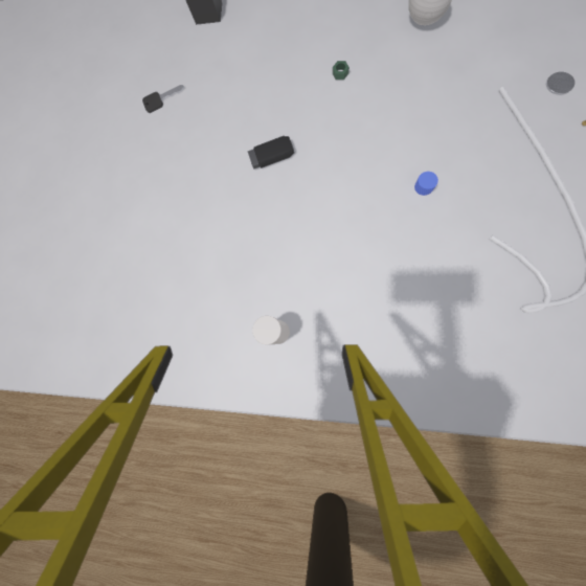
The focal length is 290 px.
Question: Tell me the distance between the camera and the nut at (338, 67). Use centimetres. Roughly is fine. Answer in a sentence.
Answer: The nut at (338, 67) is at a depth of 32 centimeters.

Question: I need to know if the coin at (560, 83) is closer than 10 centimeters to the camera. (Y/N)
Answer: N.

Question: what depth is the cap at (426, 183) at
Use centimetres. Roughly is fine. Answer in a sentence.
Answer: The depth of the cap at (426, 183) is 28 centimeters.

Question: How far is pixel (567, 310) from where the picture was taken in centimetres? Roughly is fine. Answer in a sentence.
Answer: In camera coordinates, pixel (567, 310) has a depth of 26 centimeters.

